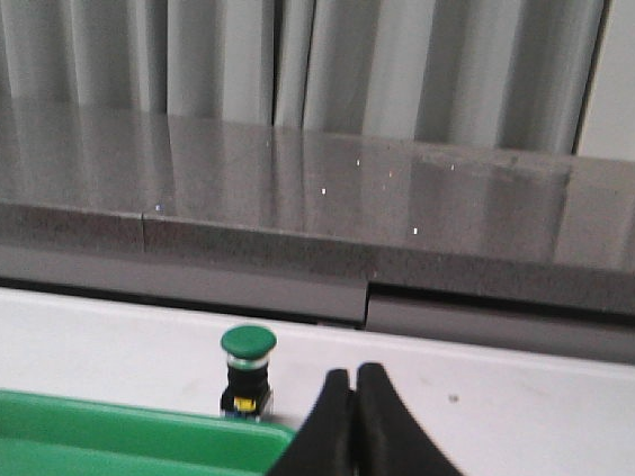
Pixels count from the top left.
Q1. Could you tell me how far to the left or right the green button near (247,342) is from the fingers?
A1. left 7.5 cm

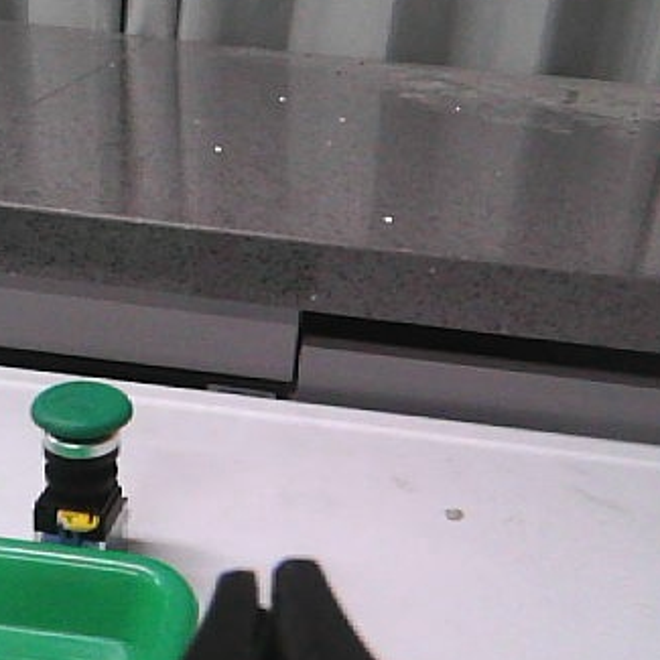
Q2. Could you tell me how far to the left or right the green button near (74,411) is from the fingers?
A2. left 7.5 cm

